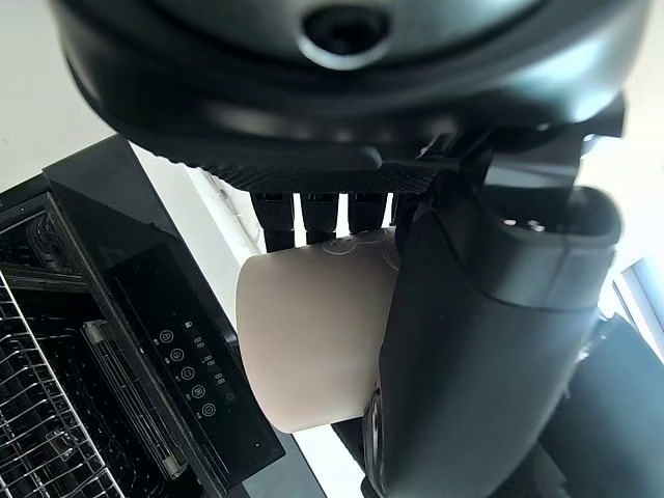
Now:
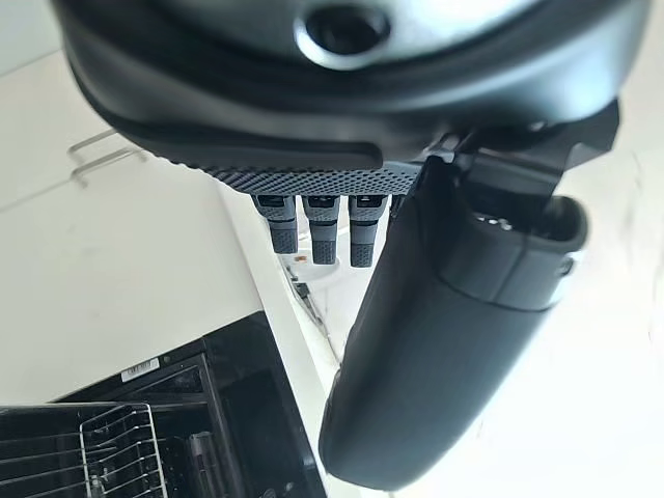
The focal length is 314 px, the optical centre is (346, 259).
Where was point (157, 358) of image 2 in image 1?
out of view
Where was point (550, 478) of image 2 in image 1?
hidden
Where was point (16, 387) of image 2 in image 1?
out of view
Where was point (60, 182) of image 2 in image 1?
out of view
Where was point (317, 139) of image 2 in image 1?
on the gripper
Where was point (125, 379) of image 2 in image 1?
out of view
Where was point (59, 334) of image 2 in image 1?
out of view
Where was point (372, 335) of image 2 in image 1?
on the gripper
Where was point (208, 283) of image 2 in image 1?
[42, 106]
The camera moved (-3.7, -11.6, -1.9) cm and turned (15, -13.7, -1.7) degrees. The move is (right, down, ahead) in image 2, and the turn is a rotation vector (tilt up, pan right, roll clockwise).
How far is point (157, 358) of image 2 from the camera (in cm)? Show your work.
Same point in image 1: out of view, so can't triangulate
Depth by eye ≈ 46.1 cm
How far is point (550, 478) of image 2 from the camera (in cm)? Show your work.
Same point in image 1: hidden, so can't triangulate
Depth by eye ≈ 80.5 cm
